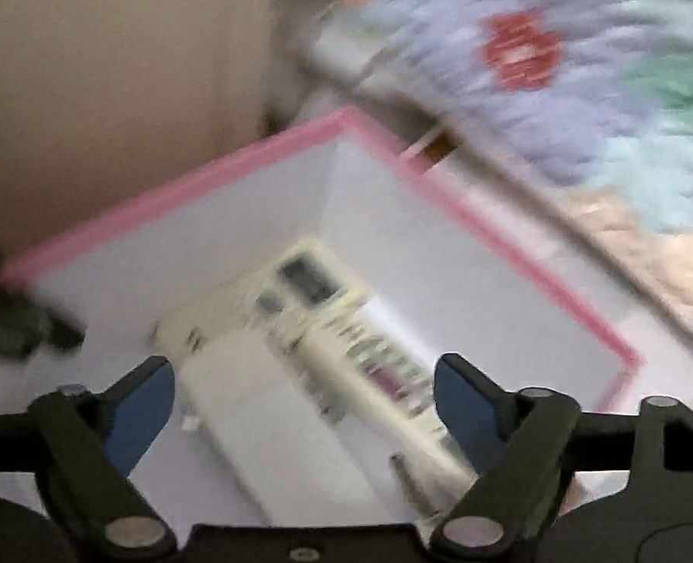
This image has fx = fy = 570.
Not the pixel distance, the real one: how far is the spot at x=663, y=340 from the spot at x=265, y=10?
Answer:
about 30.3 centimetres
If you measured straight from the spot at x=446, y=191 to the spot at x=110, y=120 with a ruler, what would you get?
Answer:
about 18.4 centimetres
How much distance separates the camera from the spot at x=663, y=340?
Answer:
about 30.9 centimetres
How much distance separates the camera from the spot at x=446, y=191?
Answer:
about 28.0 centimetres
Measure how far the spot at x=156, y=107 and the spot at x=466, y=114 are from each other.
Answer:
about 17.7 centimetres
